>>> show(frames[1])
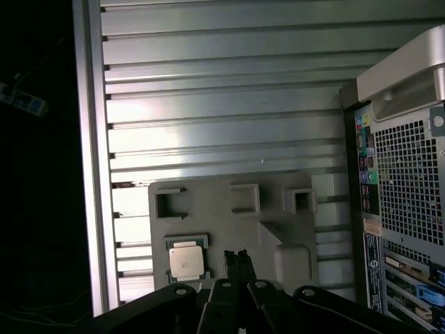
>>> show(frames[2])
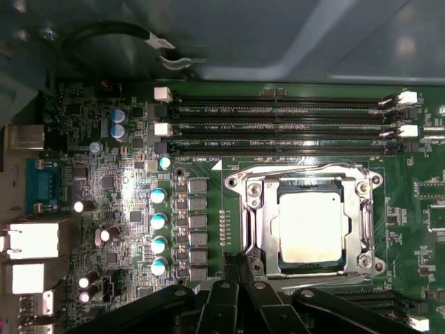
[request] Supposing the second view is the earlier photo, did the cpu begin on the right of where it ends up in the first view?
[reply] yes
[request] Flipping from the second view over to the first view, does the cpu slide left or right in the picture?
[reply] left
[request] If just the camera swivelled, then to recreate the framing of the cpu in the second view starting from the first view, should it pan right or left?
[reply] left
